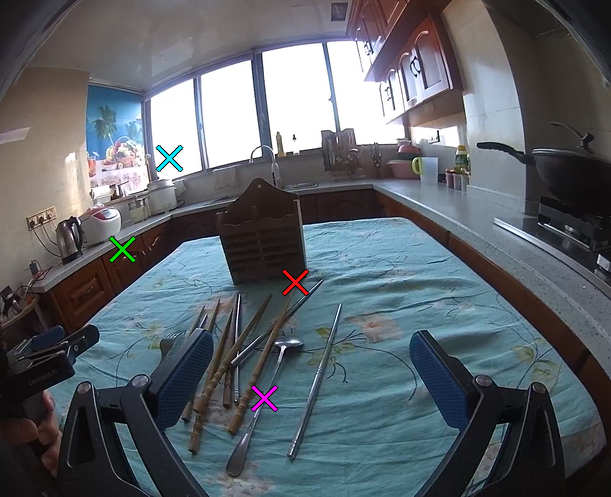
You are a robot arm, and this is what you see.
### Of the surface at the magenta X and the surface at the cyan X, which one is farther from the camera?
The surface at the cyan X

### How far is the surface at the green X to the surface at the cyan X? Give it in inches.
59 inches

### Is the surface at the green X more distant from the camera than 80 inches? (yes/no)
No

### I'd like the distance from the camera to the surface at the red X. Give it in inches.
16 inches

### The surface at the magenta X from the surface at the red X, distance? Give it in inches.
9 inches

